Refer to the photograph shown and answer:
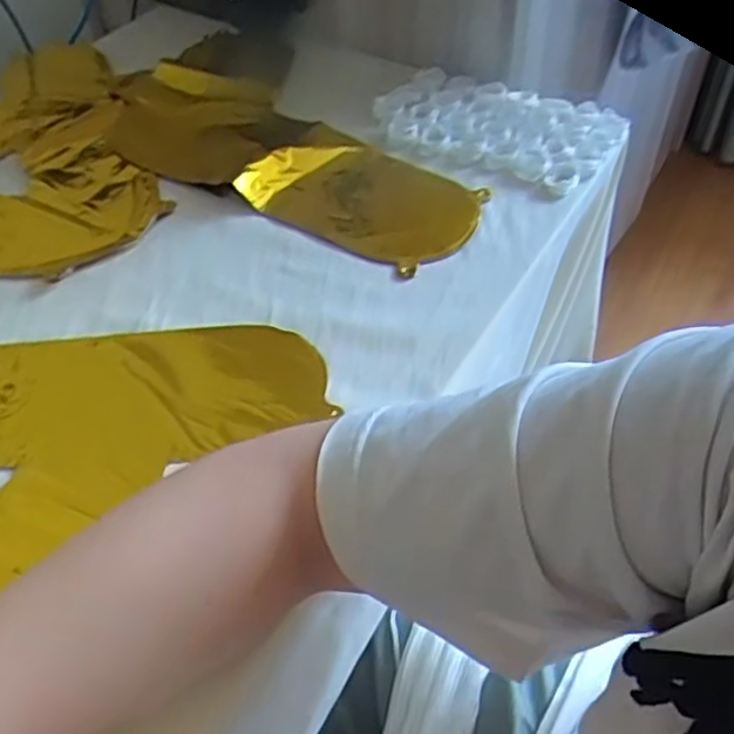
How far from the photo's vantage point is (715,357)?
0.871ft

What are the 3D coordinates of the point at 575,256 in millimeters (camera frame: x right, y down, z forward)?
(181, -96, 648)

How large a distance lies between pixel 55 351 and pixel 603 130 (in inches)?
18.53

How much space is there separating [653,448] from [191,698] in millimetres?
241

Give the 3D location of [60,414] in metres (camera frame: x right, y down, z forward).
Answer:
(-0.195, 0.030, 0.474)

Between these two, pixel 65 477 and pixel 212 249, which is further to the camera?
pixel 212 249

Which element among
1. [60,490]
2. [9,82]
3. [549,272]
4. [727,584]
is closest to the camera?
[727,584]

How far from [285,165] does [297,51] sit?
232mm

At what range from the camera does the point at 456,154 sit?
0.641 meters

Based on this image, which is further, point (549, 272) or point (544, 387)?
point (549, 272)

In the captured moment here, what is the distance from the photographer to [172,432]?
46.5 centimetres

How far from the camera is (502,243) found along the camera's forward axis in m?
0.567

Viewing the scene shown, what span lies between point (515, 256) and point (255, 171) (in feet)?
0.722

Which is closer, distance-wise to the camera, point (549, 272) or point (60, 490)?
point (60, 490)

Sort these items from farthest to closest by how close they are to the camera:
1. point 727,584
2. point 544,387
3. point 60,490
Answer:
point 60,490
point 544,387
point 727,584

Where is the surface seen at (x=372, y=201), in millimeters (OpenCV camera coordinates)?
(4, -130, 585)

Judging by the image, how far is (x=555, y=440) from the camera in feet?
0.937

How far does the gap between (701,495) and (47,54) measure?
31.79 inches

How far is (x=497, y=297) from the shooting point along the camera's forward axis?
21.29 inches

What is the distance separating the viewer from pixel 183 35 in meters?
0.864

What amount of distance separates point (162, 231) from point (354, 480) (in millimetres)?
335

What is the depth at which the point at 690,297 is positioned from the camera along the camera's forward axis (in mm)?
1532

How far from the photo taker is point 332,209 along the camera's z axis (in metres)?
0.600
